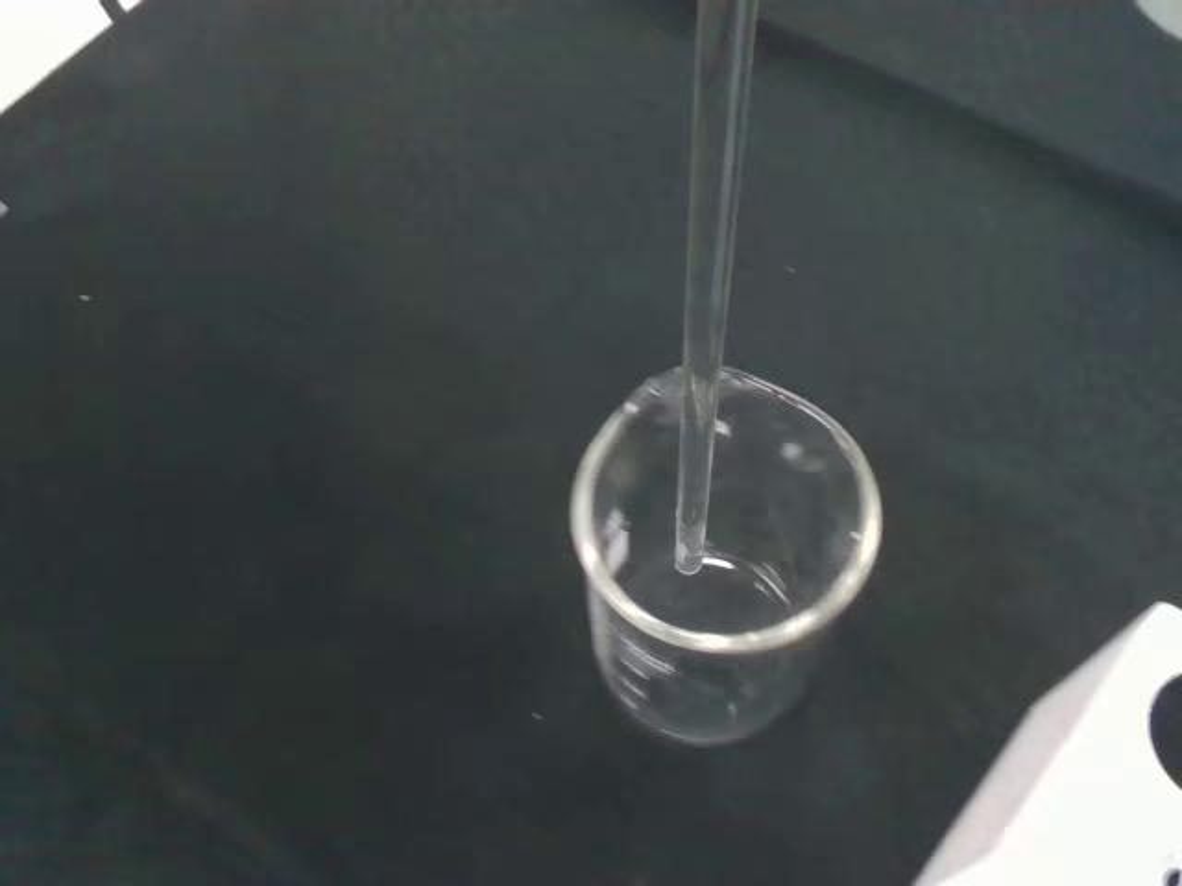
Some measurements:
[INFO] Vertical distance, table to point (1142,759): 87 mm
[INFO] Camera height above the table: 328 mm
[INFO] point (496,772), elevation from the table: 0 mm
